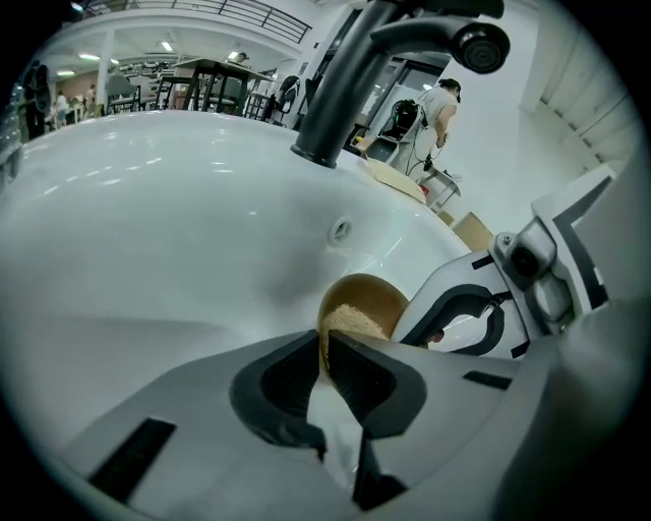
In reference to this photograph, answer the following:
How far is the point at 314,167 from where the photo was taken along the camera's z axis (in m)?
0.114

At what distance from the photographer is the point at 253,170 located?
0.267ft

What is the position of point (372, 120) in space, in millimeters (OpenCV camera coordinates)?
(965, -2646, 2349)

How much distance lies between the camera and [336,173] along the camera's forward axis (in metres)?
0.130

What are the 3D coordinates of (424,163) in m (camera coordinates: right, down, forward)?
(0.924, -0.842, 1.126)

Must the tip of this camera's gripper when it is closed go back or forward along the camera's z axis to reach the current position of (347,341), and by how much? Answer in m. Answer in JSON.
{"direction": "back", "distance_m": 0.024}

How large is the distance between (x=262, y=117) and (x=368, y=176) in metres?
5.528

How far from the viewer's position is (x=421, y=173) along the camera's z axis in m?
1.194

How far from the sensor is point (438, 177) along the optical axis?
4.642 feet

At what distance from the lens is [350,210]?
135mm

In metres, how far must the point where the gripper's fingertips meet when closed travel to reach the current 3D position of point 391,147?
1.443

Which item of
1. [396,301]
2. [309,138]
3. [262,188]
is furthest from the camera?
[396,301]

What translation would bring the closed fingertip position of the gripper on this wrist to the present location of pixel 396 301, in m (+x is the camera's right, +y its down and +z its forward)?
(0.063, -0.008, 0.028)

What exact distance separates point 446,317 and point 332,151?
17.0cm

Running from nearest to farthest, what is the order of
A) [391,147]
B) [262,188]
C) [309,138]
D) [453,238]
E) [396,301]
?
1. [262,188]
2. [309,138]
3. [396,301]
4. [453,238]
5. [391,147]

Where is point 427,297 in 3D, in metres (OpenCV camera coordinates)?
(0.081, 0.033, 0.103)

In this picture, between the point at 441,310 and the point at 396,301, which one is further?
the point at 396,301

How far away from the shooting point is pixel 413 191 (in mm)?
284

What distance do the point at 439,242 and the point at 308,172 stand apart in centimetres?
23.6

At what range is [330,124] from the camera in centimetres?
9.9

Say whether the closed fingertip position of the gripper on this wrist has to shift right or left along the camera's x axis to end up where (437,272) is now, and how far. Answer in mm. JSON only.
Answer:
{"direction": "right", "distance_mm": 85}

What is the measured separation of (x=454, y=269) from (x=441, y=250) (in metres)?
0.155

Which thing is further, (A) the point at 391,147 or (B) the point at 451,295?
(A) the point at 391,147

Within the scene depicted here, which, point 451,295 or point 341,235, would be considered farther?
point 341,235

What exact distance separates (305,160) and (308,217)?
0.049 metres

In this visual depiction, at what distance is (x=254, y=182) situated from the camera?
8.2cm
